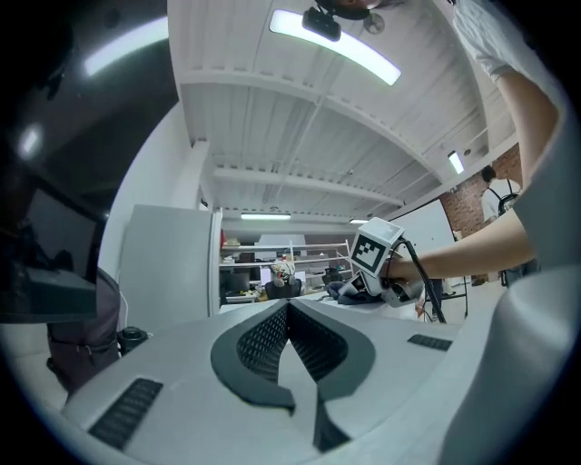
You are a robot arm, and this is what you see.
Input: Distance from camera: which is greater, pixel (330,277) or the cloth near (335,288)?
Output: Pixel (330,277).
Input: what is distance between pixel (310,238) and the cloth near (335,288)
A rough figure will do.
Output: About 4.4 metres.
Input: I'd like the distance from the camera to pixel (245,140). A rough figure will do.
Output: About 1.7 metres.
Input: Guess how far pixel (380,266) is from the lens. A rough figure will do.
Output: About 0.2 metres.
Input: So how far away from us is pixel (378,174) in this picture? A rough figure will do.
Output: About 2.7 metres.
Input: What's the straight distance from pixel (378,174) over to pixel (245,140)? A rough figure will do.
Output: About 2.8 metres.
